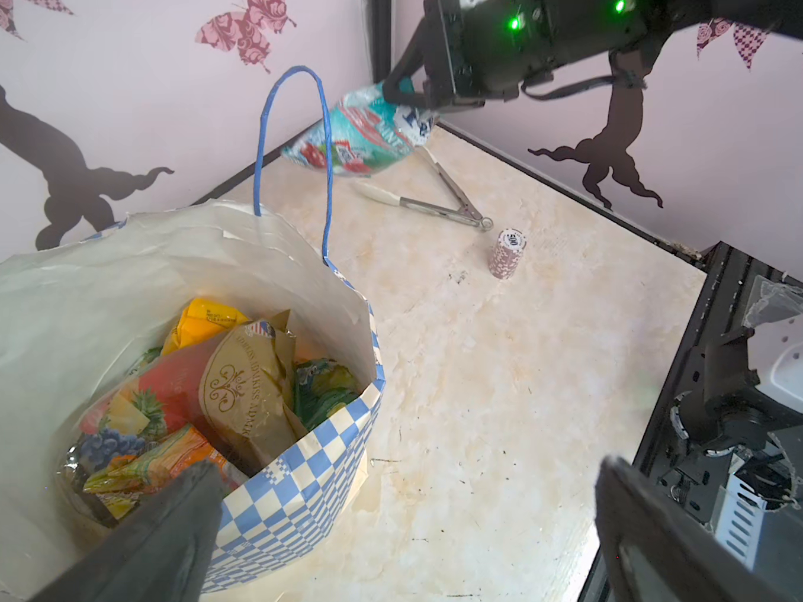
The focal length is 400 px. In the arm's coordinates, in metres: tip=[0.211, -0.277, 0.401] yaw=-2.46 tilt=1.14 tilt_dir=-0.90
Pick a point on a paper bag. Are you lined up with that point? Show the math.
Paper bag: at (308, 473)
Where the gripper would land if lowered vertically: (394, 571)
Gap right in the picture ≈ -0.053 m
Gap up in the picture ≈ 0.034 m
Picture right, in the arm's axes = (cos(yaw), sin(yaw)) = (cos(-2.46), sin(-2.46)) = (-0.777, -0.630)
Picture up, in the arm's axes = (-sin(yaw), cos(yaw)) = (0.630, -0.777)
Move = gap right × picture right + gap up × picture up = -0.053 × (-0.777, -0.630) + 0.034 × (0.630, -0.777) = (0.063, 0.007) m
New position = tip + move = (0.211, -0.277) + (0.063, 0.007) = (0.274, -0.270) m
Length of the move = √(0.063² + 0.007²) = 0.063 m
Lined up (within 0.02 m)? 0.063 ≥ 0.02, so no
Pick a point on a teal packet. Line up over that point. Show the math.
Teal packet: at (357, 138)
Where the gripper would land if lowered vertically: (394, 571)
Gap right in the picture ≈ -0.037 m
Gap up in the picture ≈ 0.284 m
Picture right, in the arm's axes = (cos(yaw), sin(yaw)) = (cos(-2.46), sin(-2.46)) = (-0.777, -0.630)
Picture up, in the arm's axes = (-sin(yaw), cos(yaw)) = (0.630, -0.777)
Move = gap right × picture right + gap up × picture up = -0.037 × (-0.777, -0.630) + 0.284 × (0.630, -0.777) = (0.208, -0.197) m
New position = tip + move = (0.211, -0.277) + (0.208, -0.197) = (0.419, -0.474) m
Length of the move = √(0.208² + (-0.197)²) = 0.286 m
Lined up already (within 0.02 m)? 0.286 ≥ 0.02, so no
